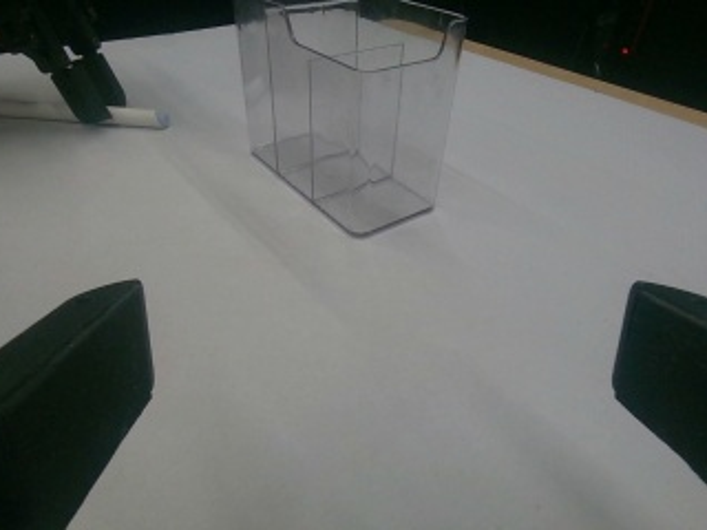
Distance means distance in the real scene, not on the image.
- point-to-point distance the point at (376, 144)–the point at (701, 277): 6.8 in.
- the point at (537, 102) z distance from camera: 16.6 in.
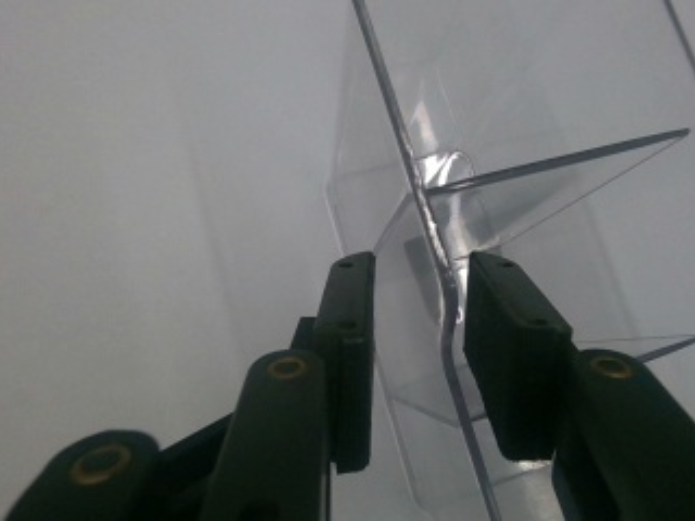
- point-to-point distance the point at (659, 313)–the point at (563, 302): 1.7 in.
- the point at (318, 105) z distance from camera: 7.3 in.
